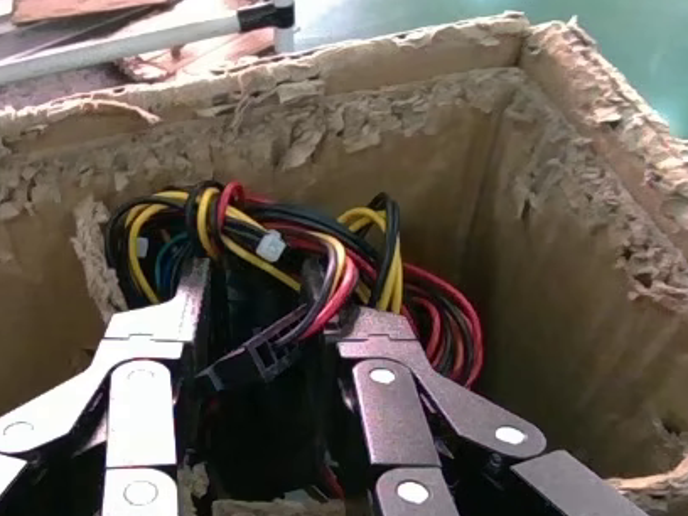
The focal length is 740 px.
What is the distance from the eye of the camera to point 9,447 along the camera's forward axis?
0.284 ft

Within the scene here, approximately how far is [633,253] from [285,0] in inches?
35.79

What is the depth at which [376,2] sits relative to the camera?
1.875m

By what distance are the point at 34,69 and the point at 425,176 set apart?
0.945m

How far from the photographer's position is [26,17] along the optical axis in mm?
1093

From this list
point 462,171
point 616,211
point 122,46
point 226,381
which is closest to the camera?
point 226,381

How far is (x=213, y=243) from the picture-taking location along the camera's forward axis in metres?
0.146

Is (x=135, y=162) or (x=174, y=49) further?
(x=174, y=49)

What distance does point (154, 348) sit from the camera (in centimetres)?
11.4

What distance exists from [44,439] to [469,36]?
137 millimetres

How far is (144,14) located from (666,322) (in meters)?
1.103

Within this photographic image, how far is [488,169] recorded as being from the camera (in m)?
0.199

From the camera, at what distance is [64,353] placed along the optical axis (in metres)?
0.205

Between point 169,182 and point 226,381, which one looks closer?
point 226,381

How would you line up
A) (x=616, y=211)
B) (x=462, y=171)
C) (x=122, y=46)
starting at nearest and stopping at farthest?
(x=616, y=211), (x=462, y=171), (x=122, y=46)

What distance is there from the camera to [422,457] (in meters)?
0.093

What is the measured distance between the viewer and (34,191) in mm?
165

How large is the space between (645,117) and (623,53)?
69.15 inches

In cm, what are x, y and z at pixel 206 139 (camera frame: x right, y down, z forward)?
(-3.2, -2.8, 17.1)

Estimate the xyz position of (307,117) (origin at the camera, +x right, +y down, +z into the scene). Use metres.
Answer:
(-0.009, -0.033, 0.175)

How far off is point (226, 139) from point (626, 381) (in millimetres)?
101

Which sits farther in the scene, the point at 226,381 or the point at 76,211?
the point at 76,211

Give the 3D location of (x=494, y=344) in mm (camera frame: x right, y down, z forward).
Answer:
(40, 24, 212)
